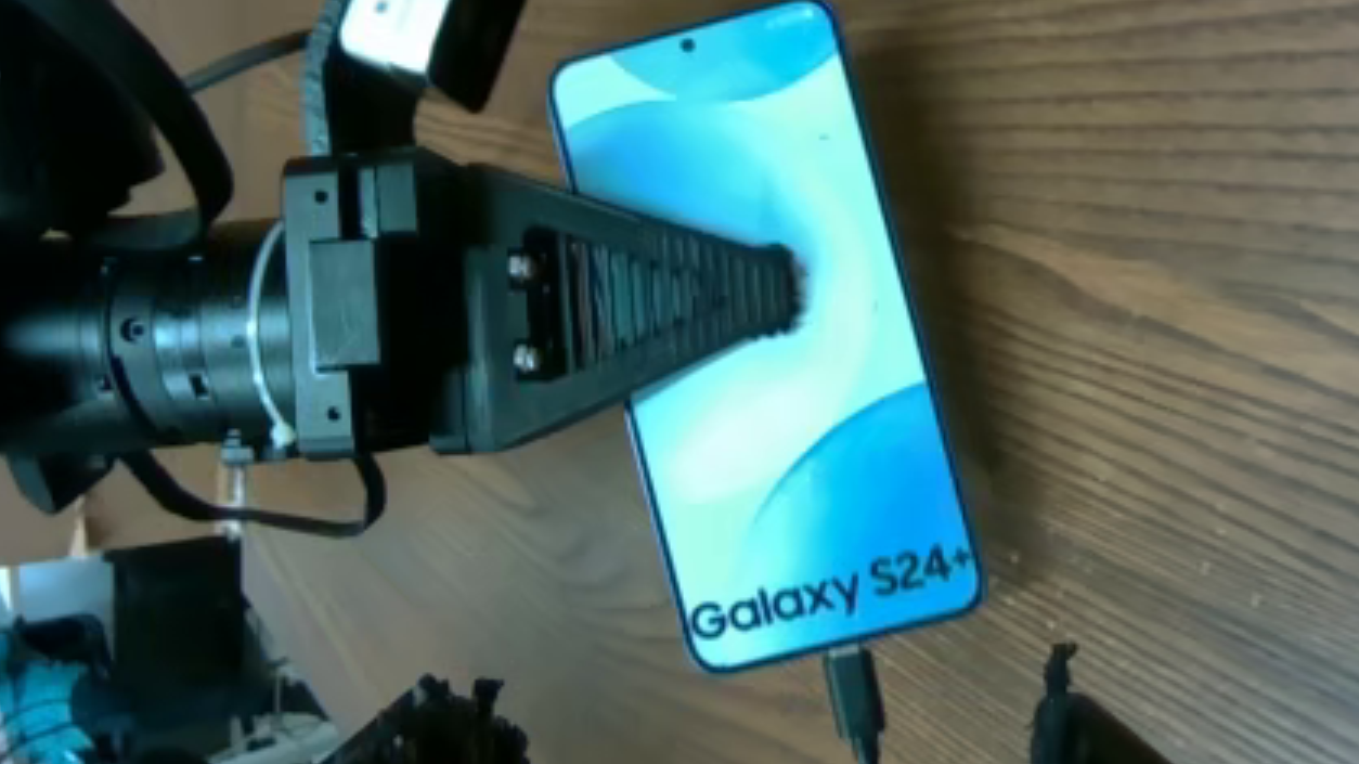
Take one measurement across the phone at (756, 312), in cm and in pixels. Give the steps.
Physical size ≈ 15.6 cm
Edge pixels: (683, 32), (843, 642)
Apparent size = sqrt((843 - 683)^2 + (642 - 32)^2) = 631 px
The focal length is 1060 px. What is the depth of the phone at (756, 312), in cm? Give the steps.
Distance from the camera = focal length * physical size / apparent size = 1060 * 15.6 / 631 = 26.2 cm
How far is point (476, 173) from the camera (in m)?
0.241
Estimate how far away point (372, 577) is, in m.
0.627
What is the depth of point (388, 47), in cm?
23.8
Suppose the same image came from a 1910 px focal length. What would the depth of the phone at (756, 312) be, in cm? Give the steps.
Distance from the camera = focal length * physical size / apparent size = 1910 * 15.6 / 631 = 47.2 cm
